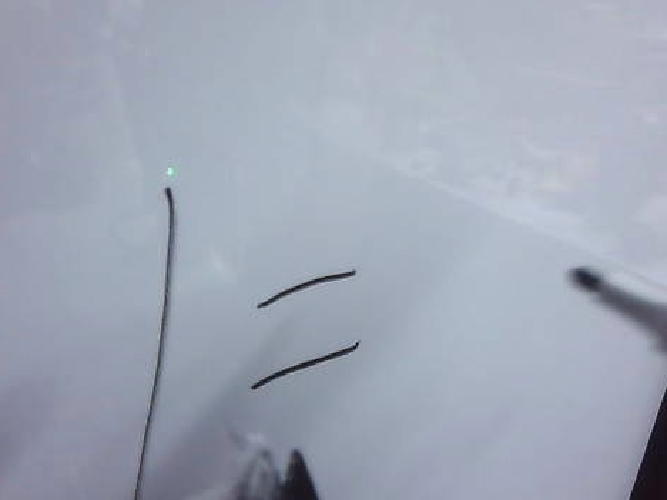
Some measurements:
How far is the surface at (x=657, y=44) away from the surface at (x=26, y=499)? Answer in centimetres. It comes to 25.1 cm.
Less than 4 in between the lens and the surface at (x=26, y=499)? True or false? false
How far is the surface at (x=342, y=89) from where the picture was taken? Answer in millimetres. The camera is 173 mm from the surface at (x=342, y=89).
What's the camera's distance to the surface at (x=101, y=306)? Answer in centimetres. That's 16.2 cm.
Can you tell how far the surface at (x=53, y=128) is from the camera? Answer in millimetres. About 140 mm.
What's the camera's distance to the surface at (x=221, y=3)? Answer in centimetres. Somewhere near 14.8 cm.
